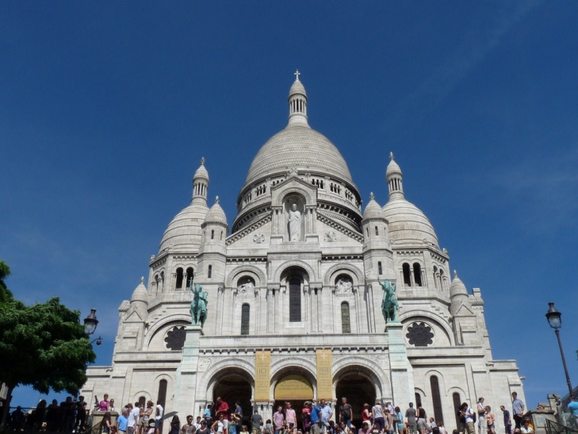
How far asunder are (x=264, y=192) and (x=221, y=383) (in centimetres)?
2288

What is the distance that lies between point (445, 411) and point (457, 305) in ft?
30.7

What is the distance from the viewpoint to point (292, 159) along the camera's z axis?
56.6 m

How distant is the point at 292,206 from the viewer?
4344 cm

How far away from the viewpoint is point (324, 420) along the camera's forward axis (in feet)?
74.3

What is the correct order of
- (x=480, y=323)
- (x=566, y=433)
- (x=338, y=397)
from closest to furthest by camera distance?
1. (x=566, y=433)
2. (x=338, y=397)
3. (x=480, y=323)

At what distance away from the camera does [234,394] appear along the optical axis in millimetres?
36185

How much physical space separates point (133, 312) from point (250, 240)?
11.8 meters

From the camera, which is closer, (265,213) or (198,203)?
(265,213)

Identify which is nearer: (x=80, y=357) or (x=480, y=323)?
(x=80, y=357)

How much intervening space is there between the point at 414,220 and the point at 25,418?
35056 millimetres

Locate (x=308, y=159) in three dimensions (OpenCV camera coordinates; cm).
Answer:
(179, -543, 5684)

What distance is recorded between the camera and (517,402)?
23646mm

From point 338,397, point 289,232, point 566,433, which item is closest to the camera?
point 566,433

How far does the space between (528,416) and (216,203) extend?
26704 mm

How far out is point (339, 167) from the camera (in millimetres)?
58034

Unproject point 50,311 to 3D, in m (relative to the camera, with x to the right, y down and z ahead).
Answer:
(-11.62, 4.59, 29.46)

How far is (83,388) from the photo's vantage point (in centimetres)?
4355

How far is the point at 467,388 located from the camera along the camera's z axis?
128ft

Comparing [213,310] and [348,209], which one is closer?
[213,310]

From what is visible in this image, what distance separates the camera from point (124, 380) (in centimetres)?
3999

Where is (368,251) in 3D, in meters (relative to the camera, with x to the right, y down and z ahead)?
(5.23, 2.25, 39.91)

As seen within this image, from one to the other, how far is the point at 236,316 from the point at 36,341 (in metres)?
13.8
